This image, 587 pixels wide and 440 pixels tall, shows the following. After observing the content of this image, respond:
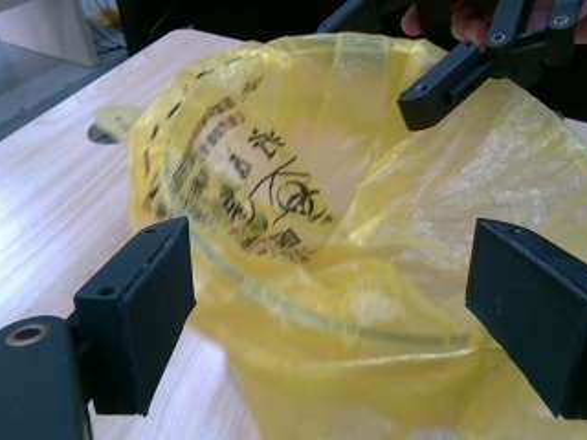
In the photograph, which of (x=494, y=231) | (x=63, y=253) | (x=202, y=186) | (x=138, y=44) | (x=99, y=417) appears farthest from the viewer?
(x=138, y=44)

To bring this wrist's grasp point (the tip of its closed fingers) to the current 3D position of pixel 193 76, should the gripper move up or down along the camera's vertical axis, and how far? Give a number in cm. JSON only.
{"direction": "up", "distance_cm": 6.7}

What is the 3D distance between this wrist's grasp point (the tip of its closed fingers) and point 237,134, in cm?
8.6

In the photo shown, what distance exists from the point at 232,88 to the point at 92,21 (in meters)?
2.196

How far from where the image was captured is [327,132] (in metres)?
0.213

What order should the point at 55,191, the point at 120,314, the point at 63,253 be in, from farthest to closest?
the point at 55,191 > the point at 63,253 > the point at 120,314

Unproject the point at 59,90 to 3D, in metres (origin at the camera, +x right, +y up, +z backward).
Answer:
(-0.986, 0.545, -1.671)

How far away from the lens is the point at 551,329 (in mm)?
71

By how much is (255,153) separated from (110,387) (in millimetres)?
129

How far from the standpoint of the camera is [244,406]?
0.766ft

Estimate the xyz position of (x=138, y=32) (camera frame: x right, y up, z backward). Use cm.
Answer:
(-55.7, 67.6, -142.5)

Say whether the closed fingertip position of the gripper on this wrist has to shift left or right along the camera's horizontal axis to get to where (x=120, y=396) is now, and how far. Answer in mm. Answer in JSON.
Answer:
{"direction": "left", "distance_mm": 40}

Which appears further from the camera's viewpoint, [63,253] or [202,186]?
[63,253]

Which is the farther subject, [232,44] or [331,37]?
[232,44]

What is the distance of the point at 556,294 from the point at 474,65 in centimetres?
13.4

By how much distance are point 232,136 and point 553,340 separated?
14.1 centimetres

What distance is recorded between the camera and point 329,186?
21.9cm

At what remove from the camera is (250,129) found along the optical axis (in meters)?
0.182

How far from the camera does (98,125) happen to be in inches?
16.31

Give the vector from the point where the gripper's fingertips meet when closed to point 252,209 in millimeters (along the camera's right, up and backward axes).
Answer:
(-29, 12, -67)

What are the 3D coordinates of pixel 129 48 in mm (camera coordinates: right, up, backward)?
(-611, 638, -1476)

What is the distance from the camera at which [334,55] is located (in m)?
0.199

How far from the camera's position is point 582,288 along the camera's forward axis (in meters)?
0.064

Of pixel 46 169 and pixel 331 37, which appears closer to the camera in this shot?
pixel 331 37

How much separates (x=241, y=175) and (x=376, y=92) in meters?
0.088

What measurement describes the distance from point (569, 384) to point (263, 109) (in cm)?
15.7

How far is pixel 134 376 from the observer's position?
6.9cm
